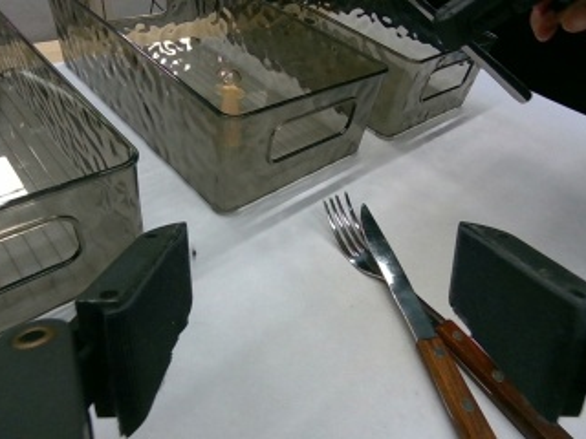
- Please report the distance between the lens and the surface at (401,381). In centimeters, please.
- about 20.4 cm
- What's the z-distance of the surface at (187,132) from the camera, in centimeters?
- about 25.1 cm
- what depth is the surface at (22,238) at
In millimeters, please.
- about 225 mm
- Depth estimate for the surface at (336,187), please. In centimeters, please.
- about 31.0 cm
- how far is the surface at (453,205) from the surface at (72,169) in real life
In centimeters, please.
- about 28.5 cm
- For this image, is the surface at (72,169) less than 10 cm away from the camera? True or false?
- false
